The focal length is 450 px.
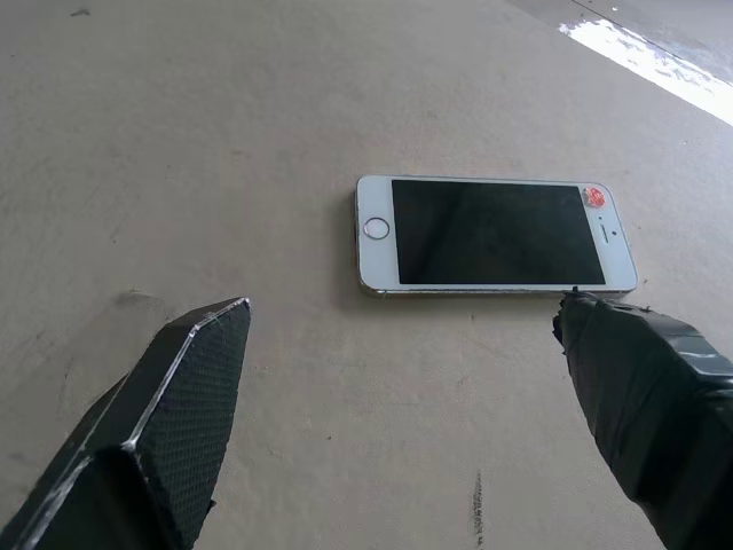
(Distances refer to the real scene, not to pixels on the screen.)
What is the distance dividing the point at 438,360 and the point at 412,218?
5.7 centimetres

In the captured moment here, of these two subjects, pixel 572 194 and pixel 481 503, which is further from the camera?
pixel 572 194

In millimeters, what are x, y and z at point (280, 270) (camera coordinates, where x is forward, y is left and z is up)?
(170, 30, 1)

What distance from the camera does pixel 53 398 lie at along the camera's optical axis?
5.45 inches

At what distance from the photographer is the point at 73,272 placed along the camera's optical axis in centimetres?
15.9

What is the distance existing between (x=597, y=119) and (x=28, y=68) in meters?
0.276

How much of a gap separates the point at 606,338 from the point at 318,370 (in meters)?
0.097

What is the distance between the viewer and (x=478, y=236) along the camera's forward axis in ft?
0.599

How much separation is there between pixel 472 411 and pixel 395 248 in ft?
0.217

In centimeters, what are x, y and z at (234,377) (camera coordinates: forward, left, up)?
(9.1, 2.5, -2.1)

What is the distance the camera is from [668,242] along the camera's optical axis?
20.2 cm

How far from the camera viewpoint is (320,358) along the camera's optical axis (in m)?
0.158

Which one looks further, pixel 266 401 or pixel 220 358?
pixel 266 401

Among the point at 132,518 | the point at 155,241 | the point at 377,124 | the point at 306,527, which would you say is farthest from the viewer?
the point at 377,124

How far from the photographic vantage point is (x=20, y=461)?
12.8 cm

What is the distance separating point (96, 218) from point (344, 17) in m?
0.167

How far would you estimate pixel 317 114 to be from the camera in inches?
8.35

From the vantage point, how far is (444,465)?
14.6 cm

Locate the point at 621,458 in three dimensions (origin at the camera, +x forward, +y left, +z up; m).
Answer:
(0.075, -0.044, -0.031)

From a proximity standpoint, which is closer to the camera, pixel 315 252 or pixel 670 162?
pixel 315 252

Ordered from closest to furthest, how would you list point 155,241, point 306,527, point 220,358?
point 220,358, point 306,527, point 155,241

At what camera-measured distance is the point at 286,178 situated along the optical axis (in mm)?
192

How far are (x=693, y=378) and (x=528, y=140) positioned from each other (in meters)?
0.180
